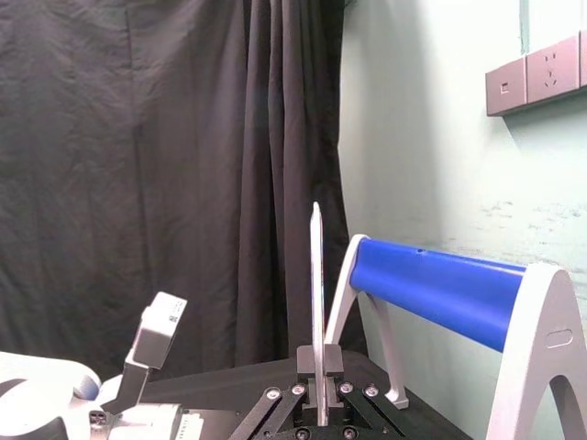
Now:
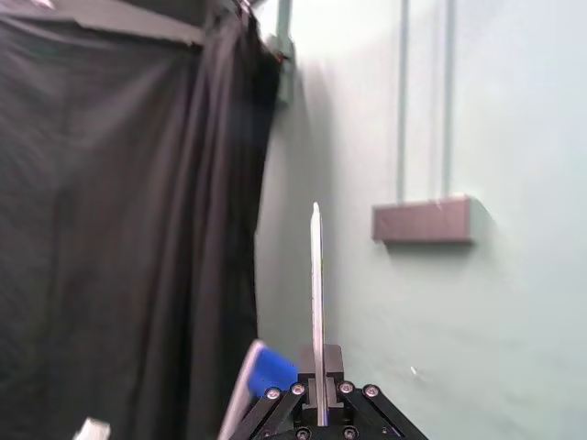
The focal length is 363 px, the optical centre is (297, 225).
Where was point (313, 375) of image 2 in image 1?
on the gripper
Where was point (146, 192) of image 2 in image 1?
[217, 117]
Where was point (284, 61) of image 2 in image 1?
out of view
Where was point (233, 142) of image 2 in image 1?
[301, 38]
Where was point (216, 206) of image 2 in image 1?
[291, 112]
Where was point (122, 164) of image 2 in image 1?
[189, 90]
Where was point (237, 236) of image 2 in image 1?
[317, 146]
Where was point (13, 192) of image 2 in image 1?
[95, 133]
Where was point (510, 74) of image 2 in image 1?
out of view
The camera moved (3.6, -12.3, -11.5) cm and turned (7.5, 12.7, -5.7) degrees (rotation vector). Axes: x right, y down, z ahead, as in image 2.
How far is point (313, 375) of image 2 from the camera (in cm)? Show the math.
Same point in image 1: it moves with the camera, so can't triangulate
Estimated depth ≈ 14.9 cm
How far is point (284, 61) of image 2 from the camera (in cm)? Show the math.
Same point in image 1: out of view, so can't triangulate
Estimated depth ≈ 142.2 cm
